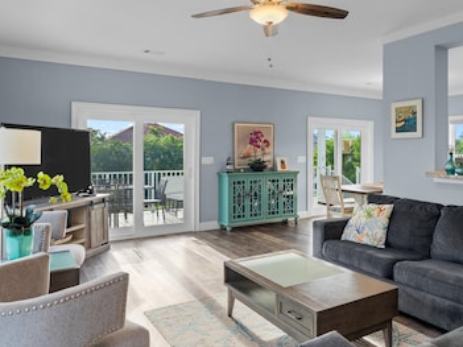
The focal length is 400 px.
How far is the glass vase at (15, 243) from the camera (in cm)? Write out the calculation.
Opposite edges: (13, 228), (13, 260)
Physical span: about 18.7 cm
Apparent span = 260 - 228 = 32 px
Distance = focal length * physical span / apparent span = 400 * 18.7 / 32 = 233.8 cm
